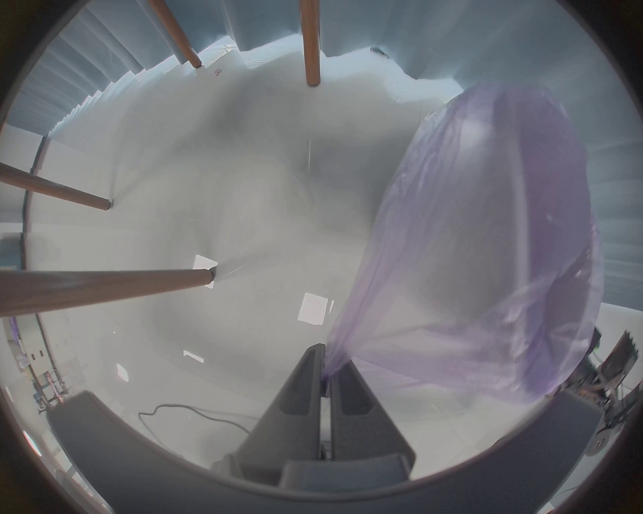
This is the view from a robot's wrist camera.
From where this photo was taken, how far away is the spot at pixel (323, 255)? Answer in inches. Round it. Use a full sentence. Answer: Along the camera's viewing axis, the spot at pixel (323, 255) is 11 in out.
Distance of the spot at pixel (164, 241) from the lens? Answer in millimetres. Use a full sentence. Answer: In camera coordinates, the spot at pixel (164, 241) has a depth of 255 mm.
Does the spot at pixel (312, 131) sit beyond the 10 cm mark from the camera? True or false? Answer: True.
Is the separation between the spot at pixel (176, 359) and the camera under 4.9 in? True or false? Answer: False.
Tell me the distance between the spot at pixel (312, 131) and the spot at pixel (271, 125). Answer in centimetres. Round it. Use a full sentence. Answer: The direct distance between the spot at pixel (312, 131) and the spot at pixel (271, 125) works out to 7 cm.
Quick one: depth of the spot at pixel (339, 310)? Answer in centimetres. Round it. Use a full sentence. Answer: The spot at pixel (339, 310) lies at roughly 27 cm from the camera.
